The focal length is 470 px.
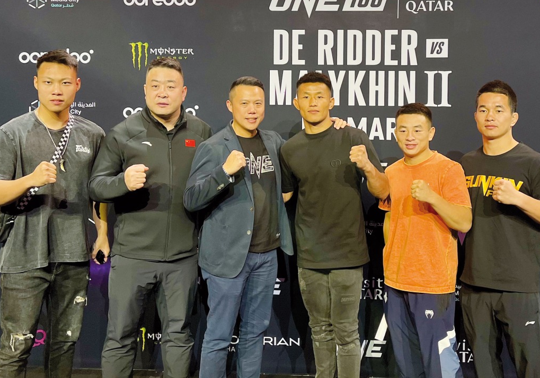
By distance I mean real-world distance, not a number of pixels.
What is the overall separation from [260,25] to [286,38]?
0.64 ft

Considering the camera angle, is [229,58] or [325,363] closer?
[325,363]

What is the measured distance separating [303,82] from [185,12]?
1197mm

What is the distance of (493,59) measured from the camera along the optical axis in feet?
9.92

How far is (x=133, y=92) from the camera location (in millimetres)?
3294

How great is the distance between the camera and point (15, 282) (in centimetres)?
242

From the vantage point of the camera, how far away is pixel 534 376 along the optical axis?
7.58ft

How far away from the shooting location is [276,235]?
2608 mm

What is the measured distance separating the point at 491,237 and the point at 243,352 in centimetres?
150

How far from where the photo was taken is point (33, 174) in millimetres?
2308

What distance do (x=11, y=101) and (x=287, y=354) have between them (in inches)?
104

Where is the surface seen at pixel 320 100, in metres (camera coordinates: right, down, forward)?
(0.27, -0.48, 2.52)

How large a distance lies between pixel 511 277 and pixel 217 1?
2.51m

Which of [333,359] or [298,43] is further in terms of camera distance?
[298,43]

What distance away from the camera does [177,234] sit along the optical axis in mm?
2541

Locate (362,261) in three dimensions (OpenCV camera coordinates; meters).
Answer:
(0.51, 0.40, 2.53)

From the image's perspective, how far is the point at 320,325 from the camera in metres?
2.61

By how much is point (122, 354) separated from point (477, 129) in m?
2.59

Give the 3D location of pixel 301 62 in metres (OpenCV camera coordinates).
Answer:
(0.22, -0.86, 3.17)

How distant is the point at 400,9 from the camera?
3091mm
